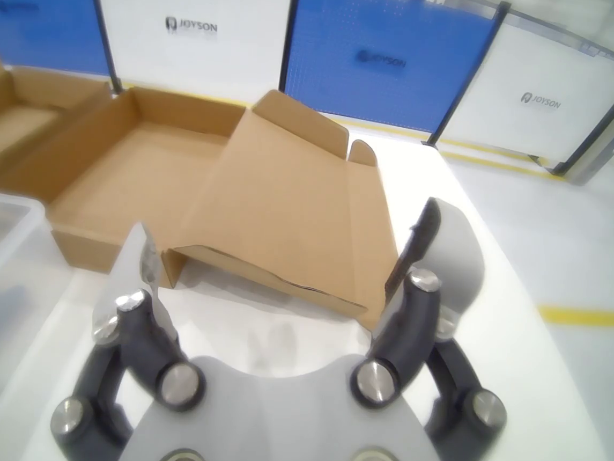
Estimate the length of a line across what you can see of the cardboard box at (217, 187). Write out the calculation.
Real size ≈ 48.9 cm
Endpoints: (37, 149), (390, 224)
Apparent size = √((390 − 37)² + (224 − 149)²) = 361 px
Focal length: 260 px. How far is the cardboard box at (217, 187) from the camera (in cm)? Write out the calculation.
Distance from the camera = focal length × real size / apparent size = 260 × 48.9 / 361 = 35.2 cm
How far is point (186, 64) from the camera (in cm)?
217.9
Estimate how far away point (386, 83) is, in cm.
220.0
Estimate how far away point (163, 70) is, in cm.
223.5
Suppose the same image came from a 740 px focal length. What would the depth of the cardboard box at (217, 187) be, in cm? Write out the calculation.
Distance from the camera = focal length × real size / apparent size = 740 × 48.9 / 361 = 100.2 cm
